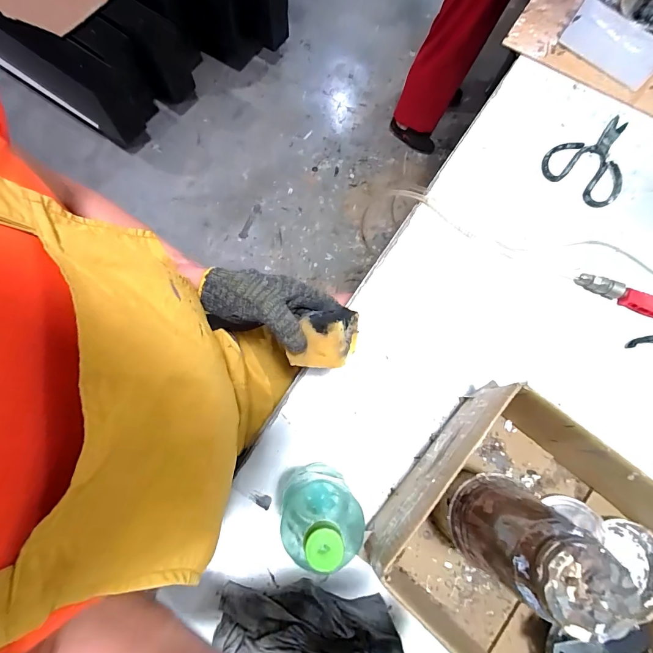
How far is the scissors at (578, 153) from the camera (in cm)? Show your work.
Opposite edges: (611, 119), (610, 204)
Physical size across the view ≈ 14.1 cm
Size in pixels = √((611 − 610)² + (204 − 119)²) = 85 px
Focal length ≈ 350 px
Depth = focal length × physical size ÷ size in pixels = 350 × 14.1 ÷ 85 = 58.1 cm
